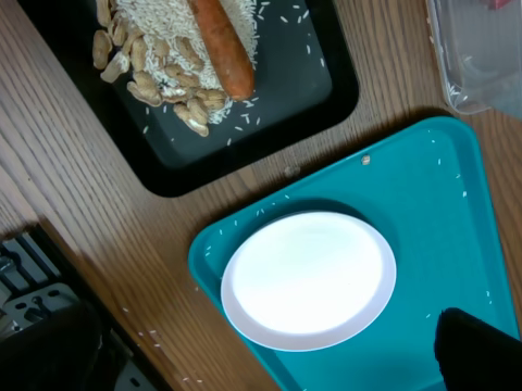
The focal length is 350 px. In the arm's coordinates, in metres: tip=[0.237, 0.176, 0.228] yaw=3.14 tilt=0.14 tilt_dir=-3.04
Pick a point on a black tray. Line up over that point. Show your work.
Black tray: pixel (307, 88)
Going straight down, the gripper lands at: (231, 120)
Error right in the image ≈ 0.064 m
Error up in the image ≈ 0.027 m
Image right, in the arm's axes = (cos(yaw), sin(yaw)) = (cos(3.14), sin(3.14)) = (-1.000, 0.002)
Image up, in the arm's axes = (-sin(yaw), cos(yaw)) = (-0.002, -1.000)
Move = error right * image right + error up * image up = 0.064 * (-1.000, 0.002) + 0.027 * (-0.002, -1.000) = (-0.064, -0.027) m
Goal = tip + move = (0.237, 0.176) + (-0.064, -0.027) = (0.173, 0.149) m
Distance to move = sqrt((-0.064)^2 + (-0.027)^2) = 0.069 m
Lined up before moving (within 0.02 m)? 0.069 >= 0.02, so no
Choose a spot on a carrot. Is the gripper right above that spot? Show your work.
Carrot: pixel (230, 59)
Going straight down, the gripper lands at: (231, 120)
Error right in the image ≈ -0.001 m
Error up in the image ≈ 0.052 m
Image right, in the arm's axes = (cos(yaw), sin(yaw)) = (cos(3.14), sin(3.14)) = (-1.000, 0.002)
Image up, in the arm's axes = (-sin(yaw), cos(yaw)) = (-0.002, -1.000)
Move = error right * image right + error up * image up = -0.001 * (-1.000, 0.002) + 0.052 * (-0.002, -1.000) = (0.001, -0.052) m
Goal = tip + move = (0.237, 0.176) + (0.001, -0.052) = (0.238, 0.124) m
Distance to move = sqrt(0.001^2 + (-0.052)^2) = 0.052 m
Lined up (within 0.02 m)? 0.052 >= 0.02, so no
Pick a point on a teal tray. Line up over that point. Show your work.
Teal tray: pixel (418, 193)
Going straight down, the gripper lands at: (231, 120)
Error right in the image ≈ 0.185 m
Error up in the image ≈ -0.077 m
Image right, in the arm's axes = (cos(yaw), sin(yaw)) = (cos(3.14), sin(3.14)) = (-1.000, 0.002)
Image up, in the arm's axes = (-sin(yaw), cos(yaw)) = (-0.002, -1.000)
Move = error right * image right + error up * image up = 0.185 * (-1.000, 0.002) + (-0.077) * (-0.002, -1.000) = (-0.185, 0.077) m
Goal = tip + move = (0.237, 0.176) + (-0.185, 0.077) = (0.052, 0.253) m
Distance to move = sqrt((-0.185)^2 + 0.077^2) = 0.200 m
Lined up before moving (within 0.02 m)? 0.200 >= 0.02, so no
